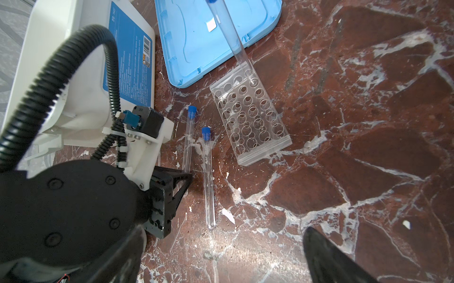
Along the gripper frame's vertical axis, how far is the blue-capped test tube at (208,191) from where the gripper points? 10.6 cm down
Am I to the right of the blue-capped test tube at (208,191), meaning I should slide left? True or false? True
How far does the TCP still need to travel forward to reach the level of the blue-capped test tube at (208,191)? 14.9 cm
